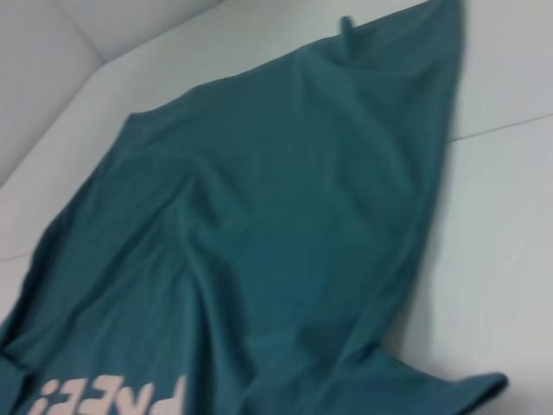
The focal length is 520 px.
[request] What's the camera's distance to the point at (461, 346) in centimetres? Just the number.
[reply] 27.4
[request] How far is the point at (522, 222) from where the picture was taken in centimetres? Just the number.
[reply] 30.6
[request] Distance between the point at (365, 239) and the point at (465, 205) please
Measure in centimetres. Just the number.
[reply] 6.8
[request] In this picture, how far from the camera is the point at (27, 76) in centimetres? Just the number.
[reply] 104.5
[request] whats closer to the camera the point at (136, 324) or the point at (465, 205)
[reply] point at (465, 205)
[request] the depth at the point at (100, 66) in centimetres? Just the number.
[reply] 119.0
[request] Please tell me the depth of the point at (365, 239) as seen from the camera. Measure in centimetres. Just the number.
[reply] 35.9
